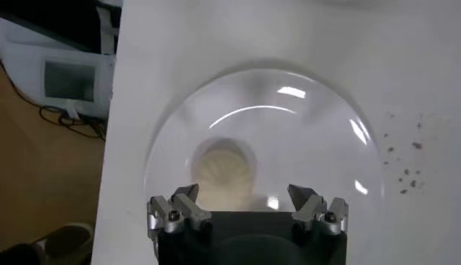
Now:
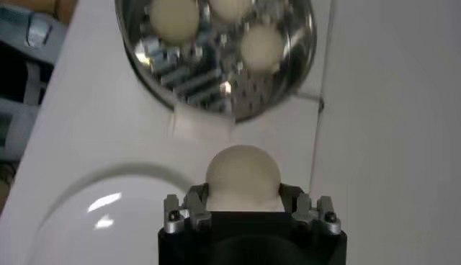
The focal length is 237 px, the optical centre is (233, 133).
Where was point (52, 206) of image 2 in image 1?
[157, 124]
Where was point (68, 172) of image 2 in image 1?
[168, 80]
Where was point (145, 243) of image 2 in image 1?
[278, 171]
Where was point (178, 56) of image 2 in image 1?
out of view
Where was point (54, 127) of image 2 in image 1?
[143, 22]
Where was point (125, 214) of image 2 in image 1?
[248, 132]
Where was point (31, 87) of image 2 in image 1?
[105, 35]
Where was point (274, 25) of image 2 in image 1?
out of view
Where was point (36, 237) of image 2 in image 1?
[148, 161]
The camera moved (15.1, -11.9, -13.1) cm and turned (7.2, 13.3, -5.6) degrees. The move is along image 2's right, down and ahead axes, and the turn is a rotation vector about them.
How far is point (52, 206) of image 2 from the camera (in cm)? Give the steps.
In image 1: (157, 124)
Lens distortion: small
With the camera's turn undone = (157, 124) rotated by (-7.2, -13.3, 5.6) degrees = (90, 143)
Disparity in y = 143 - 206 = -63 px
Pixels from centre = 143 - 133 = 10 px
Depth = (focal length × move down - pixels from centre × move ahead) / disparity = (237 × (-11.9) - 10 × (-13.1)) / (-63) = (-2820.3 - (-131)) / (-63) = -2689.3 / (-63) = 42.7 cm
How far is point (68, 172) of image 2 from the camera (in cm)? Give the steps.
In image 1: (168, 80)
Lens distortion: small
With the camera's turn undone = (168, 80) rotated by (-7.2, -13.3, 5.6) degrees = (111, 98)
Disparity in y = 98 - 172 = -74 px
Pixels from centre = 98 - 133 = -35 px
Depth = (focal length × move down - pixels from centre × move ahead) / disparity = (237 × (-11.9) - (-35) × (-13.1)) / (-74) = (-2820.3 - 458.5) / (-74) = -3278.8 / (-74) = 44.3 cm
